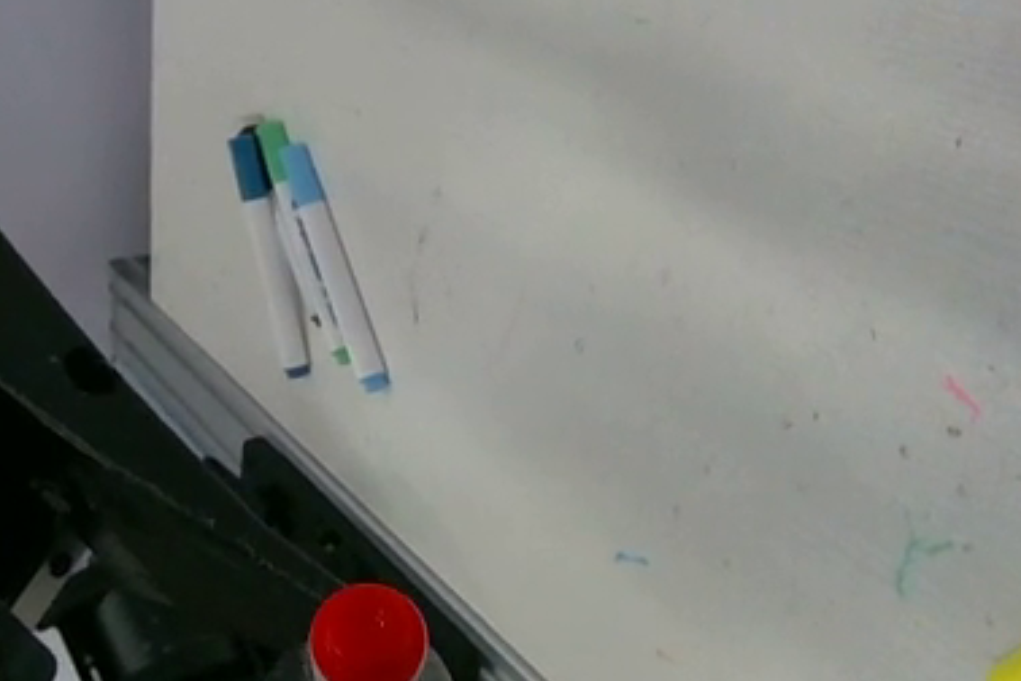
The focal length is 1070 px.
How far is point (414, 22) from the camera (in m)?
0.42
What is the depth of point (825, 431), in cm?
30.9
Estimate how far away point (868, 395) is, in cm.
29.5
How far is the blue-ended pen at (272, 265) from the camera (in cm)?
52.7
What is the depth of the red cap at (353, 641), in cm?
11.3
